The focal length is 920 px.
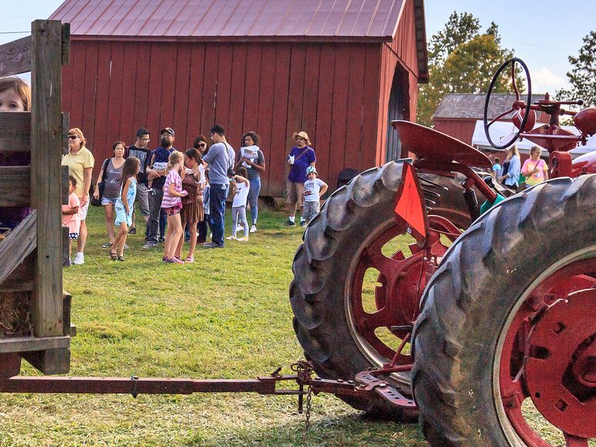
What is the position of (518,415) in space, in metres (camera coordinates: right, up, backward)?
(0.81, -0.72, -3.65)

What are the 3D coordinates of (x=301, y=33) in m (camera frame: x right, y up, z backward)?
(0.03, 4.13, -20.33)

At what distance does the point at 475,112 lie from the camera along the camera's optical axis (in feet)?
182

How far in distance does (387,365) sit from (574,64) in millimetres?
77866

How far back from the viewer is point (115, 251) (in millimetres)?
12277

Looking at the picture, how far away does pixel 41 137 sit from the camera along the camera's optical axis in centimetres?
297

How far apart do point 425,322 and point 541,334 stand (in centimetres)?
56

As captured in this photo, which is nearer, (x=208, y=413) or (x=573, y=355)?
(x=573, y=355)

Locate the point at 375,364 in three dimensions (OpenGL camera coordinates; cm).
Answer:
(39, -73, -491)

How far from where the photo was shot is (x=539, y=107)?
4612 mm

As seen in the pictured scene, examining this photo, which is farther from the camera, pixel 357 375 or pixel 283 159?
pixel 283 159

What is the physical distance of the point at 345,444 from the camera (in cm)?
467

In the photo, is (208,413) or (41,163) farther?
(208,413)

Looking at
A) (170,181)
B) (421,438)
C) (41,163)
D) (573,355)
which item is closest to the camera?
(41,163)

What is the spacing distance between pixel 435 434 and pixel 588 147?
2.30 meters

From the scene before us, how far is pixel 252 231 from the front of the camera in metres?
17.2

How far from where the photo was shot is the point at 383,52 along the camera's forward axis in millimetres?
20373

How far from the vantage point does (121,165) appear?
42.4 ft

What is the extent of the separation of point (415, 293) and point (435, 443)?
4.48 ft

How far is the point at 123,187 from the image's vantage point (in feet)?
40.1

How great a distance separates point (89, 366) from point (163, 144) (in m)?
8.47

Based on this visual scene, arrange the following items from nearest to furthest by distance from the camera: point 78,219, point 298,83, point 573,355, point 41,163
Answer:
point 41,163, point 573,355, point 78,219, point 298,83

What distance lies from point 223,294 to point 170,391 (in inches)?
231
